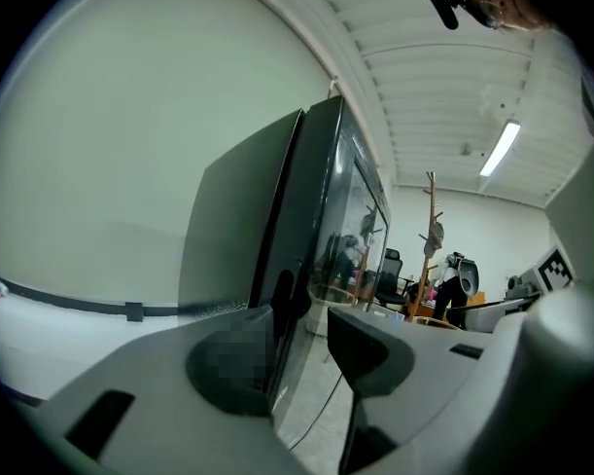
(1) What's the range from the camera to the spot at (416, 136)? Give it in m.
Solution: 1.660 m
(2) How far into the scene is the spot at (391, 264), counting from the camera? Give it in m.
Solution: 2.216 m
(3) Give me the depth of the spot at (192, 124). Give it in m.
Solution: 0.446 m
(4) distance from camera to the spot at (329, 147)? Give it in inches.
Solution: 4.0 in
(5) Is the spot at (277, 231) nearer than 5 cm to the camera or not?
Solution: no
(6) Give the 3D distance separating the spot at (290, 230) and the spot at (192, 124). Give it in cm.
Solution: 72.7 cm
